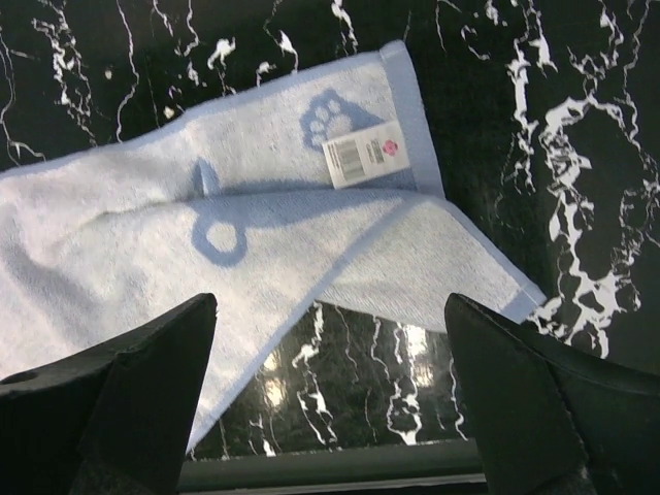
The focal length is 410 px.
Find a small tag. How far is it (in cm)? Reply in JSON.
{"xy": [369, 154], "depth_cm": 25.5}
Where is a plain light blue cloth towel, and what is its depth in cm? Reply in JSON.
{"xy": [219, 203], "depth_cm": 25.5}
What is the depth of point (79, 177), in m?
0.273
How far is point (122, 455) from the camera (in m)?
0.084
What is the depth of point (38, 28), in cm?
27.0
